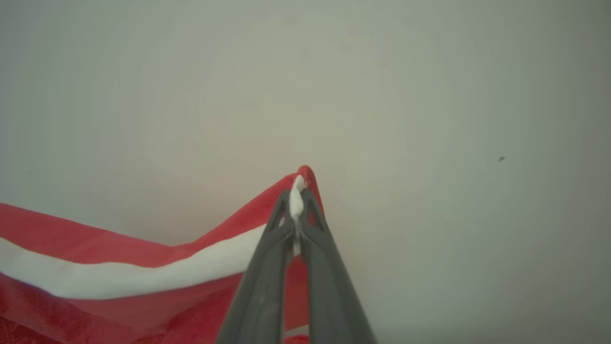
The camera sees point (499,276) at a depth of 12 inches.
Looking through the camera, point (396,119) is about 10 inches away.
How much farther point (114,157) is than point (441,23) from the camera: 3 inches.
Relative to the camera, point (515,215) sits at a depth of 10 inches.
